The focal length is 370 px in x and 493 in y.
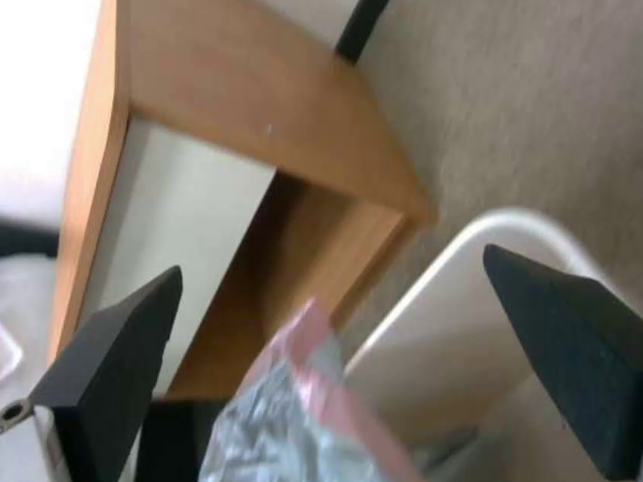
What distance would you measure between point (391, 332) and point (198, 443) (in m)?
0.498

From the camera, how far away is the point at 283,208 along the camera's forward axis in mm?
746

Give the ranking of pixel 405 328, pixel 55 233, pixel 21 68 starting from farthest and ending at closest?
pixel 55 233 > pixel 21 68 > pixel 405 328

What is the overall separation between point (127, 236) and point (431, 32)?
20.28 inches

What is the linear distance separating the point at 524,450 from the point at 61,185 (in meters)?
0.804

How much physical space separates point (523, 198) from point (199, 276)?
412mm

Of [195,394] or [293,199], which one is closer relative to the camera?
[195,394]

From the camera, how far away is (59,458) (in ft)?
0.236

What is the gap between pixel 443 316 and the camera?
293 mm

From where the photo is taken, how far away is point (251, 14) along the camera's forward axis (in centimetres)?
56.3

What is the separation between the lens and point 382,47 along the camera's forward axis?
0.693m

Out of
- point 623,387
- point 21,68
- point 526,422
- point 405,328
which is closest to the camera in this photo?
point 623,387

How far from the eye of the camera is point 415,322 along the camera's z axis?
28.3cm

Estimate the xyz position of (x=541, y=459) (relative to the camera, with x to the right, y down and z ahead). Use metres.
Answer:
(0.254, 0.189, 0.444)

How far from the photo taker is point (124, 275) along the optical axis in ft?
1.296

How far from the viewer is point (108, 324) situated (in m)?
0.092

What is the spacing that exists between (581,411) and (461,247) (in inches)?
6.28

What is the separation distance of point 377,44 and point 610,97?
38.7cm

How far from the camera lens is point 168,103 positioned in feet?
1.060

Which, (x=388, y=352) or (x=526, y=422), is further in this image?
(x=526, y=422)

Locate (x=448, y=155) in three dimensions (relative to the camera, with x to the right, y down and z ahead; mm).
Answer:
(192, -98, 572)

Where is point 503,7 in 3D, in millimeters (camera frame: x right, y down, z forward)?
(254, -245, 524)

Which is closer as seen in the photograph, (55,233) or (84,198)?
(84,198)
